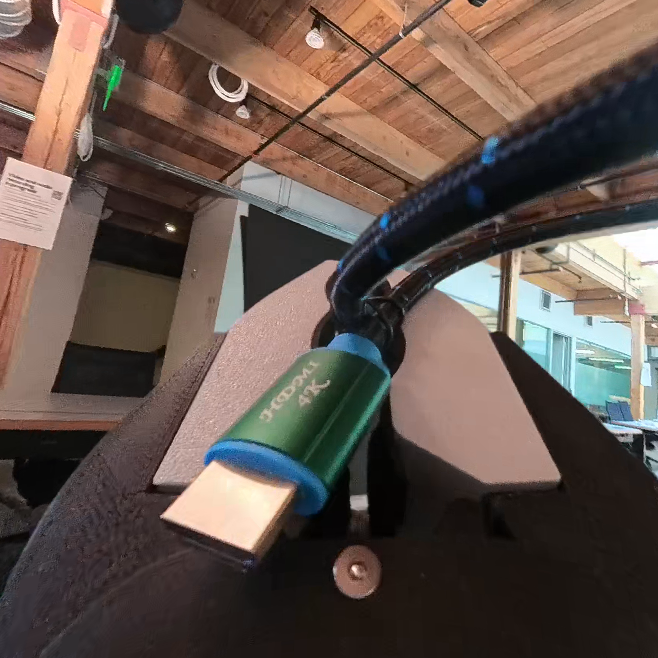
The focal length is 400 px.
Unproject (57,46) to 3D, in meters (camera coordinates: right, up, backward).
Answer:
(-1.530, 1.639, -2.307)

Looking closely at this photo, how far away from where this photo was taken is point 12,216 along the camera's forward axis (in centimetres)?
224.1

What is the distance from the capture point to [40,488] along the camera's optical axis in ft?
5.715

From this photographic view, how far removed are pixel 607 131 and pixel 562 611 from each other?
0.174 ft

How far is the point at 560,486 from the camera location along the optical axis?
6.2 centimetres

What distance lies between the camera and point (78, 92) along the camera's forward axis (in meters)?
2.367

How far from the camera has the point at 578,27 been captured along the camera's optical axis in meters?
2.363

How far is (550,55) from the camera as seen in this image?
8.584 ft

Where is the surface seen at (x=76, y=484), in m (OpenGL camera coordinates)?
(-0.039, -0.024, -0.069)

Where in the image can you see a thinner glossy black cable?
(582, 232)

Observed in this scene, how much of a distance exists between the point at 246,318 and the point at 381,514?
0.175ft

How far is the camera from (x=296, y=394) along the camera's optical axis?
0.225 ft

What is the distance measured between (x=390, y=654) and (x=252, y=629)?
15mm

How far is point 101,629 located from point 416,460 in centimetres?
4.6

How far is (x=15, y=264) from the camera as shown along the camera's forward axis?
2.263 metres
